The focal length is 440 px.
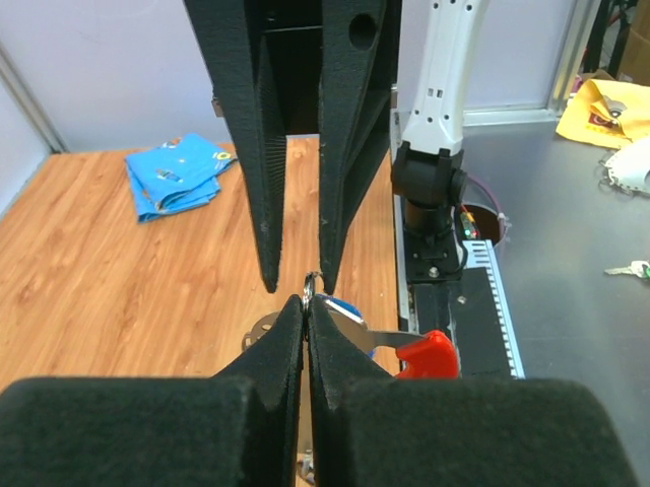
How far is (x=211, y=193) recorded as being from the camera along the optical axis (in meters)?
0.743

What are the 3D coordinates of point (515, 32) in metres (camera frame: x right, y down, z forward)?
(0.309, -0.343, 0.725)

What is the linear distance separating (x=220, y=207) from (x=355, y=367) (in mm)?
671

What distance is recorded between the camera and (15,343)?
1.902 feet

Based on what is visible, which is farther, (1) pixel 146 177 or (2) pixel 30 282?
(1) pixel 146 177

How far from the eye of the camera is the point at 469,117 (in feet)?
2.652

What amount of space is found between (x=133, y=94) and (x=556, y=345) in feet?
2.732

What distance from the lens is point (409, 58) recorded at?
0.765 metres

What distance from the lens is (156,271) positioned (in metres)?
0.644

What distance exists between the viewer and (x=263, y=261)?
14.3cm

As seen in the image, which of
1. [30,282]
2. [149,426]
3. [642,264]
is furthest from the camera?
[30,282]

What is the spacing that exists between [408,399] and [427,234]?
23.20 inches

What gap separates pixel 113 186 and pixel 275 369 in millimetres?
827

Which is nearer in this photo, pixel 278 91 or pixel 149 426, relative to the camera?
pixel 149 426

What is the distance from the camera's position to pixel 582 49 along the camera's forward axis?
732mm

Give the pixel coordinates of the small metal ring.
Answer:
(310, 283)

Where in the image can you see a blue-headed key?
(346, 309)

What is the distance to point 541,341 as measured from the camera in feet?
1.661

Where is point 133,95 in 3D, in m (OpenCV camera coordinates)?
(-0.379, -0.292, 0.850)
